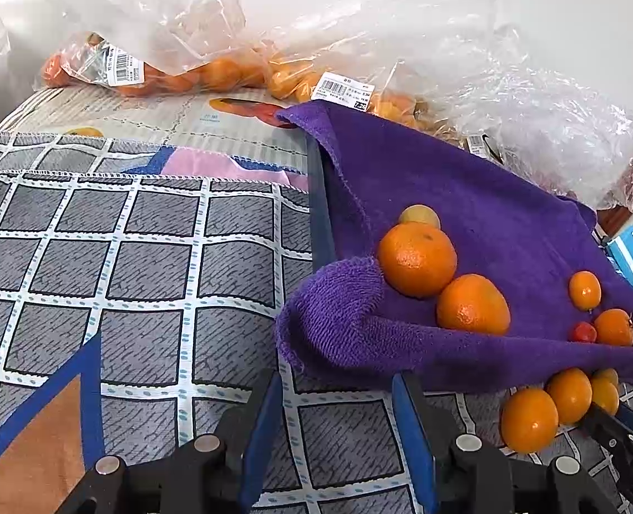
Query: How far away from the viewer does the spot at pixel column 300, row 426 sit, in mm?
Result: 116 mm
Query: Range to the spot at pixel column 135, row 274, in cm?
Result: 13.7 cm
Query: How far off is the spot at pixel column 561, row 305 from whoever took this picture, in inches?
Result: 8.9 in
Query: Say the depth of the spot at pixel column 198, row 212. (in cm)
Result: 17.4 cm
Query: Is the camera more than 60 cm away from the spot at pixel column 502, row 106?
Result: no
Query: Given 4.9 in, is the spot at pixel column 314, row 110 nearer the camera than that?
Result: no
